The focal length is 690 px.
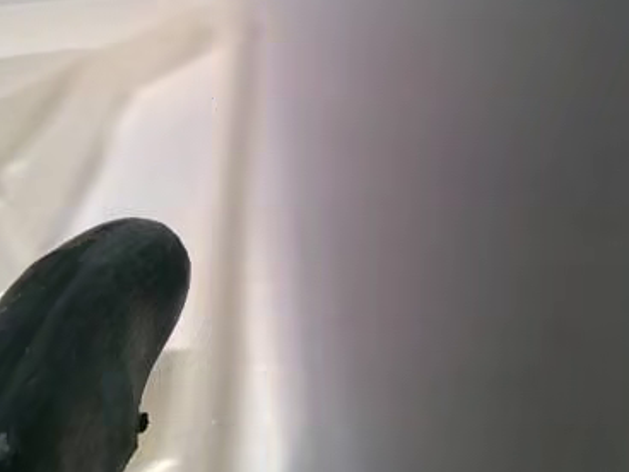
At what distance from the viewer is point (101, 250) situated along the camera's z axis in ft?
0.28

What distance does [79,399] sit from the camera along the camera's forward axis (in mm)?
68

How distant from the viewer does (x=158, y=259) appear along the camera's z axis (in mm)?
87

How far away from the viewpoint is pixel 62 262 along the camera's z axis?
0.08 m

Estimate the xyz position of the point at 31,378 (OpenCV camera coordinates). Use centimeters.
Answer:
(-2.5, 1.3, 6.4)

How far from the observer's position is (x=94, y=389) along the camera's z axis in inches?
2.77

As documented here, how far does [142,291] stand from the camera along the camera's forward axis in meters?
0.08

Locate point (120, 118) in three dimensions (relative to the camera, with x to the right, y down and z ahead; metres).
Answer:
(-0.083, -0.050, 0.293)

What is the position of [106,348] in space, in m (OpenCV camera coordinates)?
(-0.022, 0.011, 0.073)

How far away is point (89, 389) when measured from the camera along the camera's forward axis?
70 millimetres

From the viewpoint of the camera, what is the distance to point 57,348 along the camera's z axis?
67mm

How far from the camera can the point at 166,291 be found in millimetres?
87
